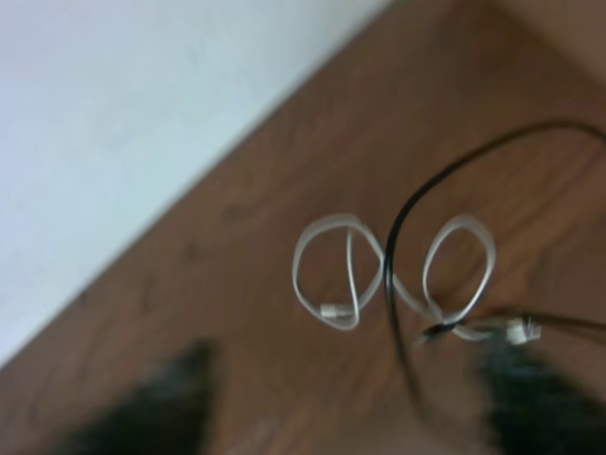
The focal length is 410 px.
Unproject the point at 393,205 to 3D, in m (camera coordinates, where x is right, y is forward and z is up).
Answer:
(0.097, 0.433, 0.024)

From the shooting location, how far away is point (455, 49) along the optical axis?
44.1 cm

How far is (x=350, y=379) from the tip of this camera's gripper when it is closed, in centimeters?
34.2

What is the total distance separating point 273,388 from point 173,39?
1.205 ft

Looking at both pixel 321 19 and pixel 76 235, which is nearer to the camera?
pixel 321 19

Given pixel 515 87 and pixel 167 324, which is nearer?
pixel 515 87

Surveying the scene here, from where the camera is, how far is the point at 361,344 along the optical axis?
41.6 centimetres

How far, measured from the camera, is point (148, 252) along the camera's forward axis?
0.575 meters

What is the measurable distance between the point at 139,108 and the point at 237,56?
0.381 ft

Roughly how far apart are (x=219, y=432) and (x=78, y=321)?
27.9 cm

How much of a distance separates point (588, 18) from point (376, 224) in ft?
0.866

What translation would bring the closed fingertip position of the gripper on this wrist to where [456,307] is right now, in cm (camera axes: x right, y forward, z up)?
(14.0, 28.7, -4.3)

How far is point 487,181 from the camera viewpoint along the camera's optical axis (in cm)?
39.4

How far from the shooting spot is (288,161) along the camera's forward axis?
0.506 metres

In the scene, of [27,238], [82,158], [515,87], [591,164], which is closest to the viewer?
[591,164]

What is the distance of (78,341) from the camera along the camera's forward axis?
595 mm

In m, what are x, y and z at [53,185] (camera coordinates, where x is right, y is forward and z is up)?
(-0.262, 0.453, 0.045)

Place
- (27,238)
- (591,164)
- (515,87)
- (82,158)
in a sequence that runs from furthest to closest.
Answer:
1. (27,238)
2. (82,158)
3. (515,87)
4. (591,164)

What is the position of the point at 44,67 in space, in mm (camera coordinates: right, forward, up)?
(-216, 361, 135)

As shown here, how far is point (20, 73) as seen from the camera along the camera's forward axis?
356 millimetres

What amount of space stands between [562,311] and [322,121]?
0.326 metres

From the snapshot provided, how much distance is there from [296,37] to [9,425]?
662 mm

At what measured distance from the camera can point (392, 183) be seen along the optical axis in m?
0.439

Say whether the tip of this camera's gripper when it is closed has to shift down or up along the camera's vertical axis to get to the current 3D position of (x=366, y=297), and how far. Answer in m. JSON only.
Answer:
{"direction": "down", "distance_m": 0.039}

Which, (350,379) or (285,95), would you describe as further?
(285,95)

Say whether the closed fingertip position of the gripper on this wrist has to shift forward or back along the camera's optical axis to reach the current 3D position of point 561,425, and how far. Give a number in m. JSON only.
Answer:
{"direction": "back", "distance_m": 0.038}

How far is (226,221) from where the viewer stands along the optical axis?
1.731 ft
